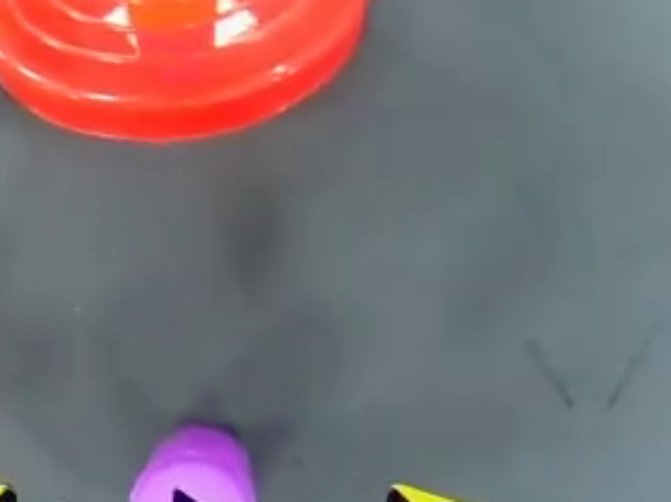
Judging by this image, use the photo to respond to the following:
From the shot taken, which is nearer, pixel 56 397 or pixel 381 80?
pixel 56 397

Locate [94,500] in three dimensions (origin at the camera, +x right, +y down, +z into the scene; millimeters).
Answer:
(-79, 84, 142)

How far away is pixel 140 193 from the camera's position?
171 millimetres

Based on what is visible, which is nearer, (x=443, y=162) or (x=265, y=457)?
(x=265, y=457)

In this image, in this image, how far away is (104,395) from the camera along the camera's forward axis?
15.2cm

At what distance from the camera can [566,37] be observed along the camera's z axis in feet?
0.774

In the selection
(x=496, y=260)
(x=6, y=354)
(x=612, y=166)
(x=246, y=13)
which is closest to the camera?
(x=6, y=354)

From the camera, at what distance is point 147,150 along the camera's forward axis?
0.574ft

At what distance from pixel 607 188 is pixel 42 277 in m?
0.243

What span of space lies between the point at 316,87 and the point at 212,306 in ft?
0.310

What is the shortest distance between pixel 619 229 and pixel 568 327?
0.059 m

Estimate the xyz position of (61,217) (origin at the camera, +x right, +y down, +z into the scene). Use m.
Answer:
(-0.096, -0.014, 0.163)

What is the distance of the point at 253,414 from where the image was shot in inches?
6.34

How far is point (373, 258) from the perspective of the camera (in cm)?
18.3

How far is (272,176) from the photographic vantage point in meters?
0.182

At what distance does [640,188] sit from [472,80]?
102 mm

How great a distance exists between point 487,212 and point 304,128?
7.8cm

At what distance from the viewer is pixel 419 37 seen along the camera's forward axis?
0.213 meters

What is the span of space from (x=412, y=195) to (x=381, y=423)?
0.276 feet

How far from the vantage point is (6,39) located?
15.5 centimetres

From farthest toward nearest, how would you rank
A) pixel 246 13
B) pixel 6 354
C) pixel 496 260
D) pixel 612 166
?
pixel 612 166 > pixel 496 260 > pixel 246 13 > pixel 6 354

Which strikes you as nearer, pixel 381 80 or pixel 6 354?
pixel 6 354

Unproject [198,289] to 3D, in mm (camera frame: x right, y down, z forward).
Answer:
(-46, 13, 167)
